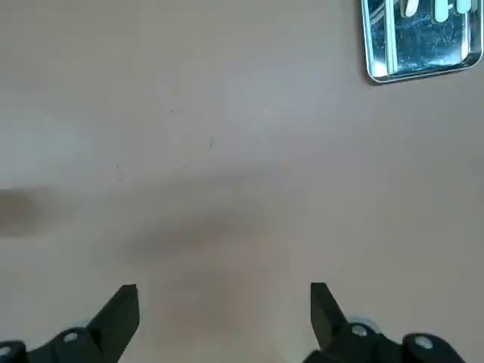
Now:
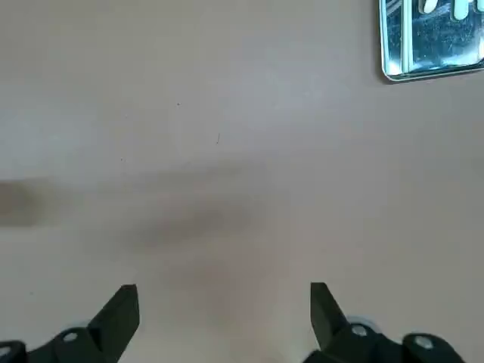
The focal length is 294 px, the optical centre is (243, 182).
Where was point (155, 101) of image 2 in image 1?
[148, 109]
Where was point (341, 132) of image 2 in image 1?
[330, 134]
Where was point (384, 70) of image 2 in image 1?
[369, 72]
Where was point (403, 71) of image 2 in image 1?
[388, 73]
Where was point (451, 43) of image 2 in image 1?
[434, 44]
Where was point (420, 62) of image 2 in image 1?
[404, 64]
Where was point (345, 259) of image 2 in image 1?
[339, 258]
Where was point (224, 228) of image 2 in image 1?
[219, 231]
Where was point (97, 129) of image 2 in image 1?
[92, 138]
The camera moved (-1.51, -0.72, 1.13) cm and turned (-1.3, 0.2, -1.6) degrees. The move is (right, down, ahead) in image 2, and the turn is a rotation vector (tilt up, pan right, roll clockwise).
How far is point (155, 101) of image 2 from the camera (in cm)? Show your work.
Match in image 1: (148, 109)
Lens distortion: small
With the camera's turn undone = (148, 109) rotated by (1.3, -0.2, 1.6) degrees = (148, 99)
Disparity in x = 148 - 155 = -7 px, too small to triangulate
Estimated depth ≈ 54.6 cm
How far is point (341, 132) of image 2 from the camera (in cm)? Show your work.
Match in image 1: (330, 134)
Lens distortion: small
With the camera's turn undone = (330, 134) rotated by (1.3, -0.2, 1.6) degrees = (331, 130)
Disparity in x = 331 - 341 = -10 px
Pixels from centre = 331 - 243 = 88 px
Depth = (focal length · move right - pixels from centre · move ahead) / disparity = (294 · (-1.51) - 88 · 1.13) / (-10) = (-443.94 - 99.44) / (-10) = -543.38 / (-10) = 54.3 cm
